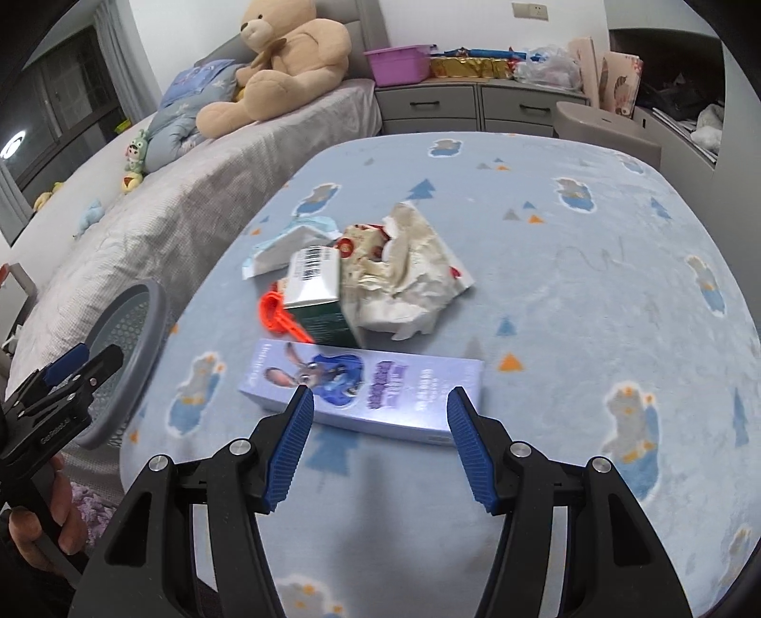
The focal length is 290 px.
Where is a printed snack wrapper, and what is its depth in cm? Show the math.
Position in the image: (403, 290)
Opposite edges: (361, 326), (440, 238)
Size in the image = √((440 − 361)² + (326 − 238)²) = 118 px
True size ≈ 8.0 cm
Distance from the camera = focal length × true size / size in the image = 290 × 8.0 / 118 = 19.7 cm
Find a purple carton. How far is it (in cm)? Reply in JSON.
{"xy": [368, 391], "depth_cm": 15.8}
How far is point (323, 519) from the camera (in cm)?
14.4
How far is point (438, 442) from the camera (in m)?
0.157
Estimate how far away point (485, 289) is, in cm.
22.5
